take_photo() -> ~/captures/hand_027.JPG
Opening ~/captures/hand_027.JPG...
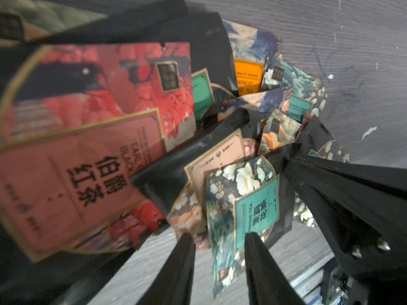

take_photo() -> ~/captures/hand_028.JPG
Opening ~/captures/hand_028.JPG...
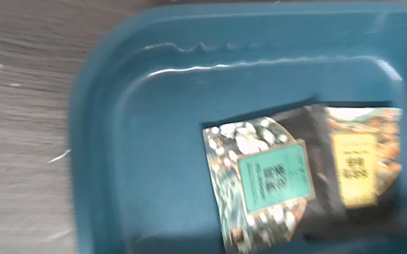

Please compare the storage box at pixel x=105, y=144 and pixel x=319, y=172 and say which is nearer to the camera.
Should be the storage box at pixel x=105, y=144.

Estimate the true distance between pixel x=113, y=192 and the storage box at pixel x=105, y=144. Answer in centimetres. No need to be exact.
Roughly 3 centimeters.

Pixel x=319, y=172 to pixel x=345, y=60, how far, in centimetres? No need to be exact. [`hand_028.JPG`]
It's about 8 centimeters.

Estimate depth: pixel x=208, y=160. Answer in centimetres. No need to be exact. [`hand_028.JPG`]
It's roughly 21 centimeters from the lens.

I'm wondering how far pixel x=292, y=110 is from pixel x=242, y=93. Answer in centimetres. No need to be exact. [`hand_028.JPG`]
Best guess: 4 centimeters.

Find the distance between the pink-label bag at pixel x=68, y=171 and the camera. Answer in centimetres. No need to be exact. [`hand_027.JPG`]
The depth is 6 centimeters.

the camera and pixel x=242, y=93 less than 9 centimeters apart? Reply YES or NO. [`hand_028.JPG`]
NO

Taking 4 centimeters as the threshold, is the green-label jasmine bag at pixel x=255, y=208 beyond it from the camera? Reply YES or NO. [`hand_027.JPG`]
YES

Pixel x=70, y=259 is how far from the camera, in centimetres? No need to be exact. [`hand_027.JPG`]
It's 7 centimeters away.

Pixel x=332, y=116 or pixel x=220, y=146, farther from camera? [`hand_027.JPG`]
Pixel x=332, y=116 sits farther back.

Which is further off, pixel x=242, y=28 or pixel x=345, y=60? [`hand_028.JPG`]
Pixel x=345, y=60 lies farther out.

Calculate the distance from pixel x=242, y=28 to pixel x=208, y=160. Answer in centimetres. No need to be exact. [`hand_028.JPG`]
About 8 centimeters.

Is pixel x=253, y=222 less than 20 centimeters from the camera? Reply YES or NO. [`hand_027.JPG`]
YES

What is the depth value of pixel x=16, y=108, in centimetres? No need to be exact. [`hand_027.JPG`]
Estimated at 5 centimeters.

